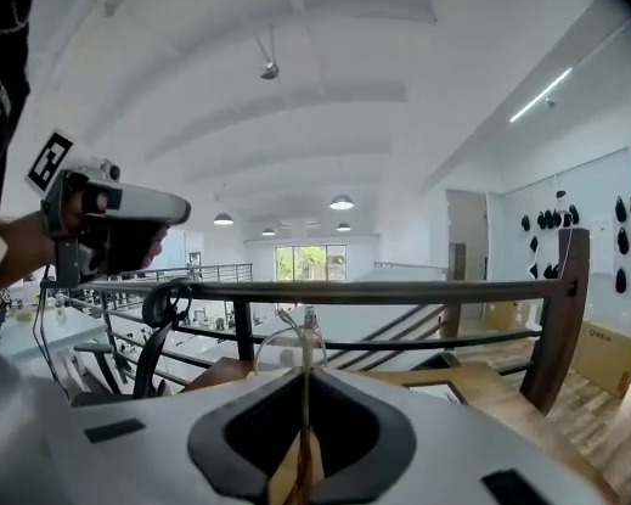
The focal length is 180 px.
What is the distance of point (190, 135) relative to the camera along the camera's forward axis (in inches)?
112.47

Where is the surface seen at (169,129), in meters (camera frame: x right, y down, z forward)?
(-2.629, -2.335, 2.556)

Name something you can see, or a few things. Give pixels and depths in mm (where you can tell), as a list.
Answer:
- railing (384, 291): 572 mm
- usb cable (304, 321)

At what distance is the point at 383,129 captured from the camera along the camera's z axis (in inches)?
120.90

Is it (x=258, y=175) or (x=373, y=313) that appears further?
(x=258, y=175)

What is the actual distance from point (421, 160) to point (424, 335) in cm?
228.6

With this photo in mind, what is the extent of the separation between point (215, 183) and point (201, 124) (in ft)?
7.337

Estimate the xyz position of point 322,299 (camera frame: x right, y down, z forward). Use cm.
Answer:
(2.5, 16.2, 61.2)

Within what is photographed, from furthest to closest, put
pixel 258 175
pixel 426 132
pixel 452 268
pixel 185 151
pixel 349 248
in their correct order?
pixel 349 248 > pixel 258 175 > pixel 185 151 > pixel 426 132 > pixel 452 268

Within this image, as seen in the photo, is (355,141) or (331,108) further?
(355,141)

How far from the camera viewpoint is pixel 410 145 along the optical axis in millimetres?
2542

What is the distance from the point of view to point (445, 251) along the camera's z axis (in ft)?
8.940

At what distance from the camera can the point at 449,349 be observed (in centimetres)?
169.4

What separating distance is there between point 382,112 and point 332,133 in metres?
0.984

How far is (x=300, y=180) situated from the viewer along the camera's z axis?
5010 millimetres

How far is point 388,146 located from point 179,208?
4364 millimetres

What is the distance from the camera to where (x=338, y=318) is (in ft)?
6.786

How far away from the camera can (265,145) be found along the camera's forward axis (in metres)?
3.518
